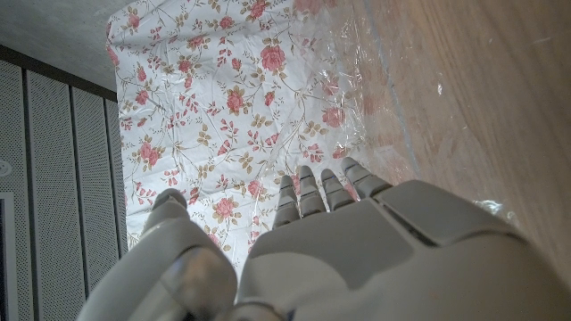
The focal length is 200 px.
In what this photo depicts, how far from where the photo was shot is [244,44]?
0.680m

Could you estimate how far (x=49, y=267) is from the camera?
981 mm

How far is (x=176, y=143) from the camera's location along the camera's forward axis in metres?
0.705

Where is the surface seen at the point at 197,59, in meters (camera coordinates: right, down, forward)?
(-0.302, -0.354, 0.717)

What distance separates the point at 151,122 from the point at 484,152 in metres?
0.889

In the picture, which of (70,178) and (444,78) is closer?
(444,78)

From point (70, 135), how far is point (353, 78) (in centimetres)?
162.7

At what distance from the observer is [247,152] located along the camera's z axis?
647 millimetres

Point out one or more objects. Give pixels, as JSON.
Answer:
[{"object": "cling film", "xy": [375, 99]}]

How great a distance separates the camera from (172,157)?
0.702 metres

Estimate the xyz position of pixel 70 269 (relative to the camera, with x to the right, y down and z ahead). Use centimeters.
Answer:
(-111.0, 50.2, 104.5)

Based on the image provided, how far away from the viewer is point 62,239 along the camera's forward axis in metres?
1.046

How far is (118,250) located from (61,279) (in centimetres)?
28.1

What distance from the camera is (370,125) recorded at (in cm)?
42.2

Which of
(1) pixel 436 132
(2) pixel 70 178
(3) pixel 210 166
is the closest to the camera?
(1) pixel 436 132

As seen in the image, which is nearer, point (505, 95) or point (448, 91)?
point (505, 95)

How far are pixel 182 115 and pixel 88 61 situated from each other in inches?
42.94

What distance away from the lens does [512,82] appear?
0.121m
